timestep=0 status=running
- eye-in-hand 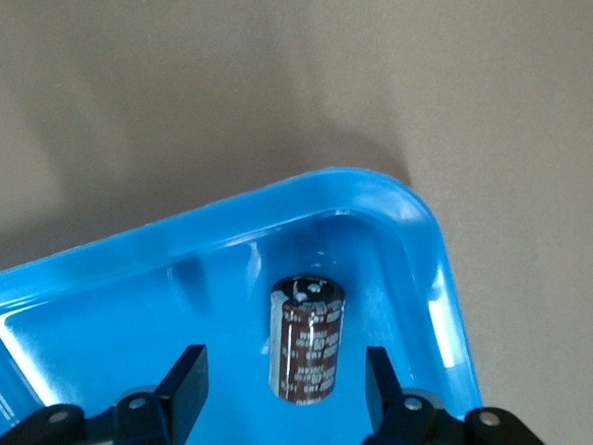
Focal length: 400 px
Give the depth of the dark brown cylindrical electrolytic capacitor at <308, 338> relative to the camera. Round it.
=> 15 cm.
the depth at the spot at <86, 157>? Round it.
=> 17 cm.
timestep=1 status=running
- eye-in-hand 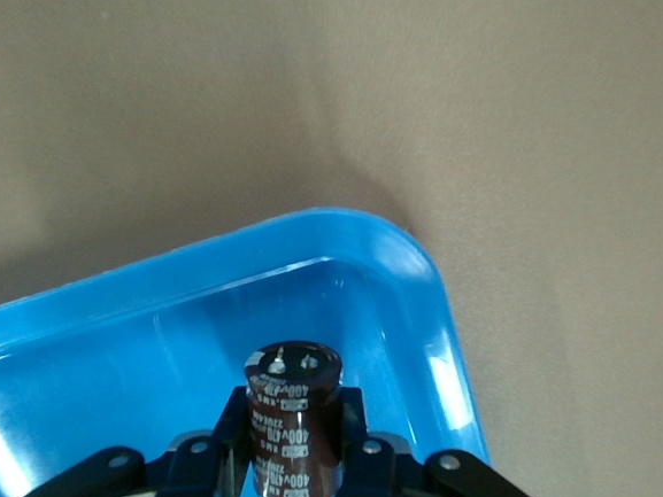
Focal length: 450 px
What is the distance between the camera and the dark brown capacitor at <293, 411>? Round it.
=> 13 cm.
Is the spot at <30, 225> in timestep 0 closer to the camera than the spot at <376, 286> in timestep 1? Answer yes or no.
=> No.
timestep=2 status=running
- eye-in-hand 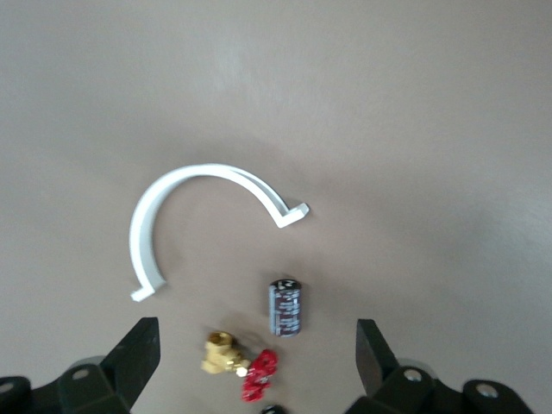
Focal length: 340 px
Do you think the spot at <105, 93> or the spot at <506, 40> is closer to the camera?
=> The spot at <506, 40>.
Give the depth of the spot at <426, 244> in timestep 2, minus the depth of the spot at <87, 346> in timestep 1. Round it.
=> 12 cm.
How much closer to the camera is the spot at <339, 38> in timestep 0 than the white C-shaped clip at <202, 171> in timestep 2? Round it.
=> 16 cm.
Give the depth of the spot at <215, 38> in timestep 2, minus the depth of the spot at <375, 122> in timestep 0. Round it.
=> 14 cm.
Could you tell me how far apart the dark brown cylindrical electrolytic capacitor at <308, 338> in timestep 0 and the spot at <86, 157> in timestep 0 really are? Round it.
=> 12 cm.
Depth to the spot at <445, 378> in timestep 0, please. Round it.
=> 15 cm.
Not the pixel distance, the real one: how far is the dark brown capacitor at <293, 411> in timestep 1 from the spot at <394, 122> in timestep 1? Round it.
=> 10 cm.
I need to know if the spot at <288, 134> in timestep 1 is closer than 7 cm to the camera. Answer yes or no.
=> No.
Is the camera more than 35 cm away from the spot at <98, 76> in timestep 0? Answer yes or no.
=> No.
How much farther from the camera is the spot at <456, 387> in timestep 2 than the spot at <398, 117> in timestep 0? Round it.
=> 17 cm.
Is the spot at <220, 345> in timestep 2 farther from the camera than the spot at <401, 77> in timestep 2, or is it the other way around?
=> The spot at <220, 345> in timestep 2.
